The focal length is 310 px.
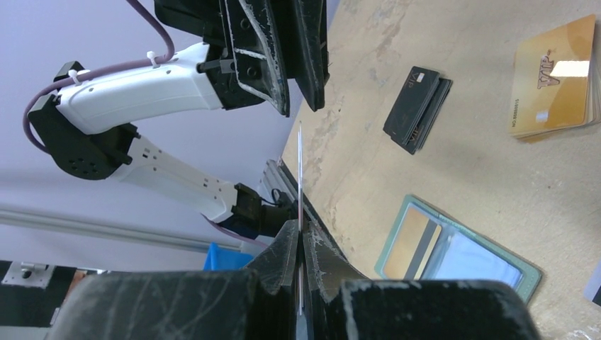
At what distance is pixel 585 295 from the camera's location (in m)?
0.19

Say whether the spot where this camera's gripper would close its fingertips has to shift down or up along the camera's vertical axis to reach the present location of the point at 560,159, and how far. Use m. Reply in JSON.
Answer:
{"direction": "up", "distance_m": 0.037}

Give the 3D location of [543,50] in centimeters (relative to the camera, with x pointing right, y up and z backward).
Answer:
(19.6, 10.2, -25.1)

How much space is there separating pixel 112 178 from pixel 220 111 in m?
0.41

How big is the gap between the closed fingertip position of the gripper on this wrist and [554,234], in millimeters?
198

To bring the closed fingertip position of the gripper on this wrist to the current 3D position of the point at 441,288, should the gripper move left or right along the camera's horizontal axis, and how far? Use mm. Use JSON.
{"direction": "right", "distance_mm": 16}

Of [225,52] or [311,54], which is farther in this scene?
[225,52]

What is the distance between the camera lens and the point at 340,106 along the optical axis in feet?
1.92

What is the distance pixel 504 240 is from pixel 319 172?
1.234 feet

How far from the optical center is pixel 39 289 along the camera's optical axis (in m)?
1.03

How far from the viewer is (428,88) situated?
1.190 feet

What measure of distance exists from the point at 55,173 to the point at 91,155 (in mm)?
490

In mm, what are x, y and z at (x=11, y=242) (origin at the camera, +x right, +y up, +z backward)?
(-743, -173, -768)

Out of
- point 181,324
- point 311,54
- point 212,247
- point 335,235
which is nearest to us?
point 181,324

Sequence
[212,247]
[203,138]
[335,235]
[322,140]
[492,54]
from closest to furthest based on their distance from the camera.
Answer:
[492,54] → [335,235] → [322,140] → [212,247] → [203,138]

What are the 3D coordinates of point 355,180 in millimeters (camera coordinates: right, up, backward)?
(76, -10, -475)

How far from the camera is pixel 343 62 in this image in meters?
0.62

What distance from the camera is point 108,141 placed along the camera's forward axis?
0.40 meters

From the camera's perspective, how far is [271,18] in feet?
0.54

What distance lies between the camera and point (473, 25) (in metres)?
0.34

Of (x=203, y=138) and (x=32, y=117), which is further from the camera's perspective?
(x=203, y=138)

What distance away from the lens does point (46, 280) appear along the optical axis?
1.03 m

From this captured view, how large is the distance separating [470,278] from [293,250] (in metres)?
0.23

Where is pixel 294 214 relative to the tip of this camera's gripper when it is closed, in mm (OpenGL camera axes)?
(-22, -57, -484)

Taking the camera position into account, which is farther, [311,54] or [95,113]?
[95,113]

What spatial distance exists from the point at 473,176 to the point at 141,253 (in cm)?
89.7

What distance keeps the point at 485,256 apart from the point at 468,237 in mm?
23
